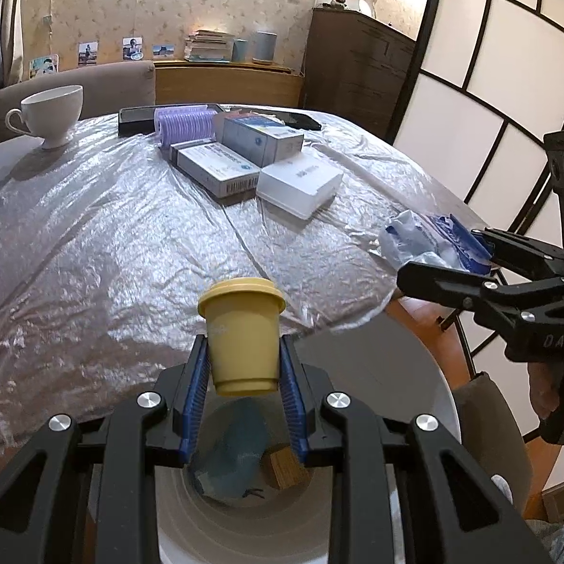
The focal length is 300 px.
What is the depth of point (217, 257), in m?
0.193
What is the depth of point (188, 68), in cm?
136.9
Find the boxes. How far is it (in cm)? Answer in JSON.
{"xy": [242, 148], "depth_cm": 27.7}
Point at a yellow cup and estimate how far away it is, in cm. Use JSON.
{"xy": [242, 339], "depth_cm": 9.9}
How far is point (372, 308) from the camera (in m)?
0.181
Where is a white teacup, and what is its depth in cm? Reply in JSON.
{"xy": [49, 113], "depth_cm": 24.7}
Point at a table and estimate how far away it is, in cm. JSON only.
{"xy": [52, 260], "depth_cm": 17.0}
